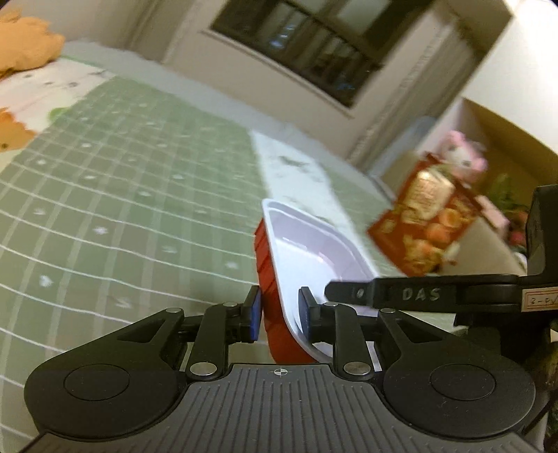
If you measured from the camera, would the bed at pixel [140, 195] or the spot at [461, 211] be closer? bed at pixel [140, 195]
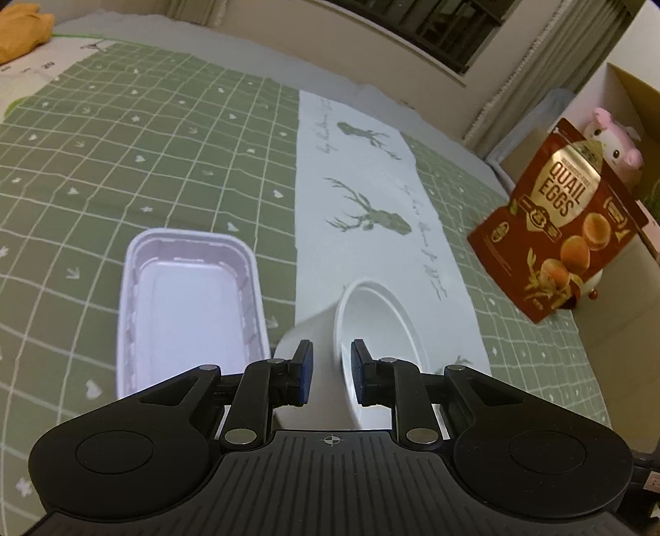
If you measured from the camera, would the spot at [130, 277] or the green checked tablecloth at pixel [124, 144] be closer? spot at [130, 277]
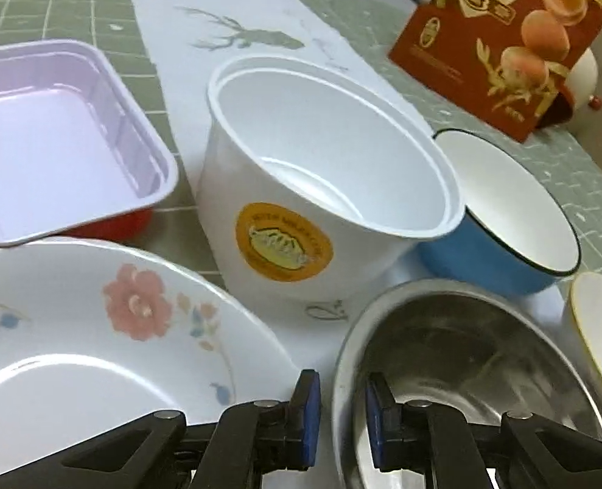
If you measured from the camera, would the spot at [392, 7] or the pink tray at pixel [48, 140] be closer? pink tray at pixel [48, 140]
